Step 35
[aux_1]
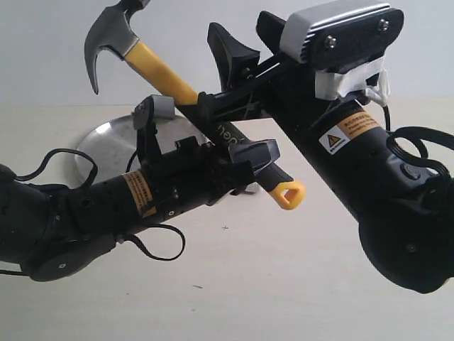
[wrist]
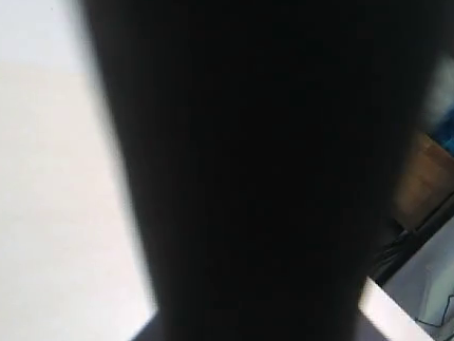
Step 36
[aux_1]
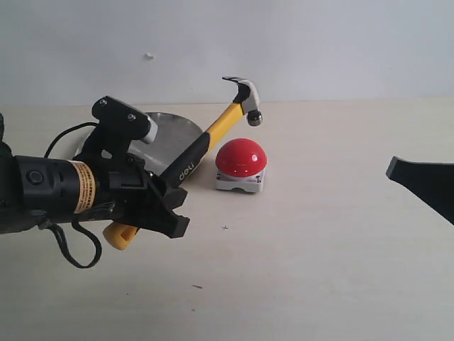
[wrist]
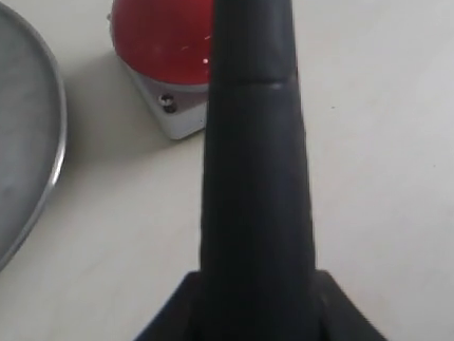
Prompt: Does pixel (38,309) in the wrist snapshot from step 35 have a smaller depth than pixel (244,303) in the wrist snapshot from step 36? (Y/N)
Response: N.

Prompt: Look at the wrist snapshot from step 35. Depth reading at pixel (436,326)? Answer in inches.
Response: 76.0 in.

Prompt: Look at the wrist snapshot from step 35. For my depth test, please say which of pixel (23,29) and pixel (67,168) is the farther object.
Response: Pixel (23,29).

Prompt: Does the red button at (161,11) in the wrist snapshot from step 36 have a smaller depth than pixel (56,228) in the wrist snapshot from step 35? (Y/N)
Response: Y.

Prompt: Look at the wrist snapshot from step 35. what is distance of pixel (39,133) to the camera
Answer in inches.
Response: 20.5 in.

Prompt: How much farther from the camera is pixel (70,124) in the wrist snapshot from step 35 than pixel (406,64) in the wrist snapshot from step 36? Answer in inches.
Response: 10.1 in.

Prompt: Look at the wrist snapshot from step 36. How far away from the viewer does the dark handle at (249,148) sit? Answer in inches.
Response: 3.5 in.

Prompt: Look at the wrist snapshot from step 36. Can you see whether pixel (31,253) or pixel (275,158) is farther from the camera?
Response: Pixel (31,253).

